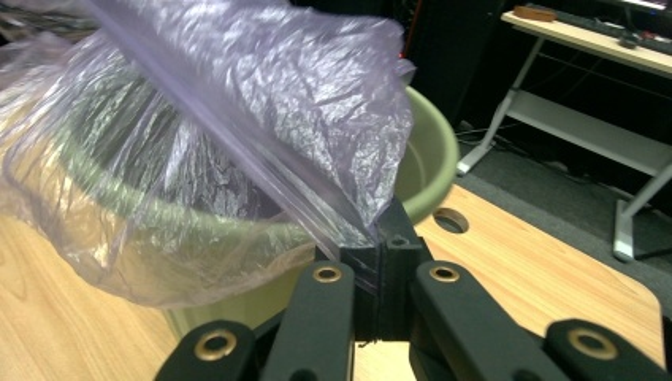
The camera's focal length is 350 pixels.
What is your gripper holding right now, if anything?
A thin, purplish plastic bag
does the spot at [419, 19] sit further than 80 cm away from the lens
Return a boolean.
True
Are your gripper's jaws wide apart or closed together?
They are closed together.
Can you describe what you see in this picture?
A black gripper pinches a translucent purple plastic bag draped over a pale green bin on a wooden table, with a white-legged desk on a grey floor in the background.
